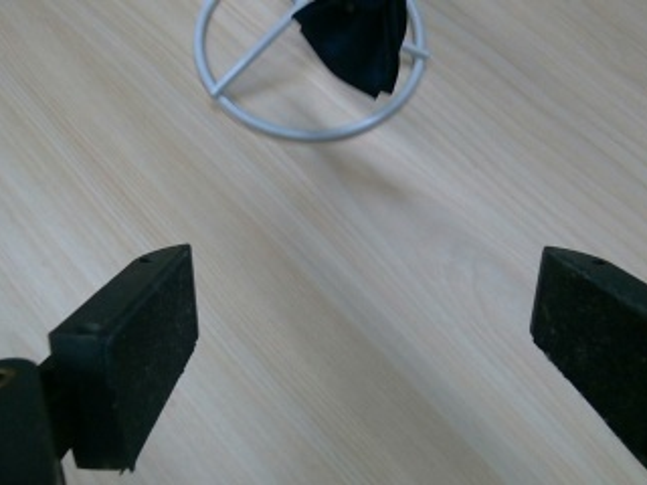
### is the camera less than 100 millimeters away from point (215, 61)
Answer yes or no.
No.

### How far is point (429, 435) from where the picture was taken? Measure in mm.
203 millimeters.

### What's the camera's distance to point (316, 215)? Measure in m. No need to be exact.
0.23 meters.

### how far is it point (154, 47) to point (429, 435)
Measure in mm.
261 millimeters.

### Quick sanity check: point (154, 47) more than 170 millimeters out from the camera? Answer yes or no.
Yes.

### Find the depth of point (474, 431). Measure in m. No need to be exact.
0.20 meters.

